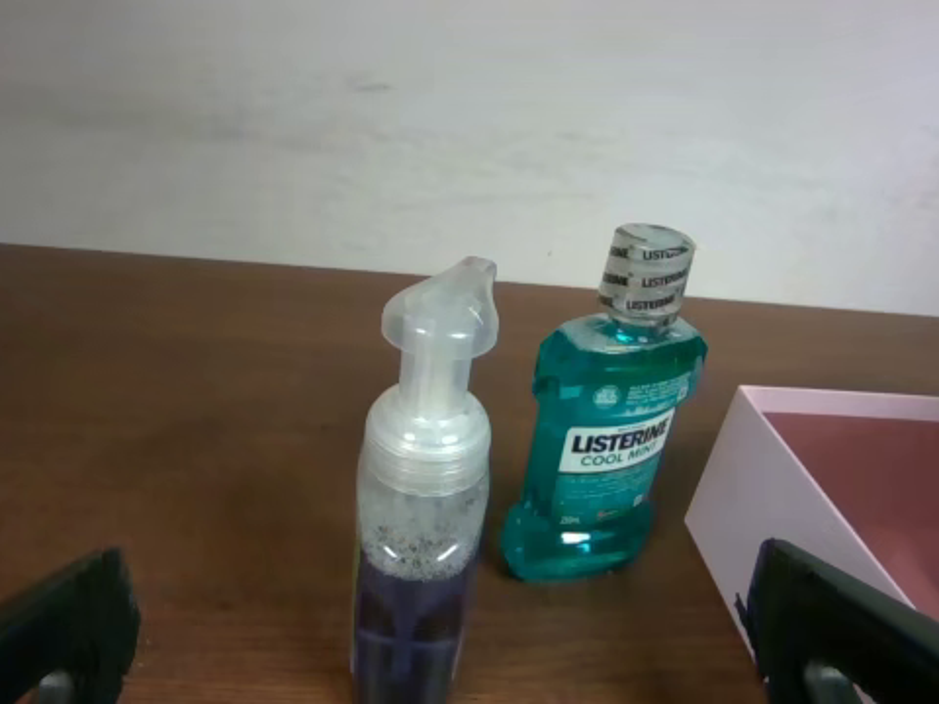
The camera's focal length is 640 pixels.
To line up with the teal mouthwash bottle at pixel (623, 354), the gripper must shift right.
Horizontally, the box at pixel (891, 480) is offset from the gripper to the right.
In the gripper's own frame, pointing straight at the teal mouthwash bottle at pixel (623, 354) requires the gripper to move down.
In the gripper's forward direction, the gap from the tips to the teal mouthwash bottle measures 0.15 m.
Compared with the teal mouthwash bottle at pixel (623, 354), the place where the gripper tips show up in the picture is lower.
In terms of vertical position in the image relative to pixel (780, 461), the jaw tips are further down.
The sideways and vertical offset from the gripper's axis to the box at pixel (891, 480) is 0.24 m right and 0.14 m down.
